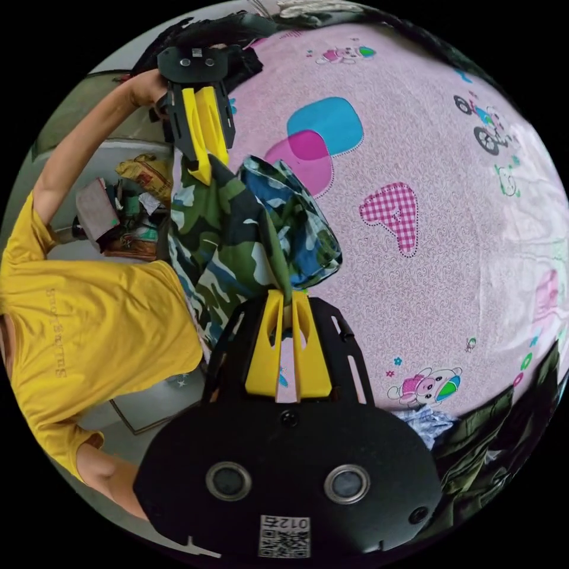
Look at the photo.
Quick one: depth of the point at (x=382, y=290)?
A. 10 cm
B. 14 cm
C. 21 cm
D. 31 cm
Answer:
C.
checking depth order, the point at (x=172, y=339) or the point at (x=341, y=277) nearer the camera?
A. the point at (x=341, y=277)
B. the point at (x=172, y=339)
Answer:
A.
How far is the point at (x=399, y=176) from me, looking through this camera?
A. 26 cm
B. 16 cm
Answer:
B.
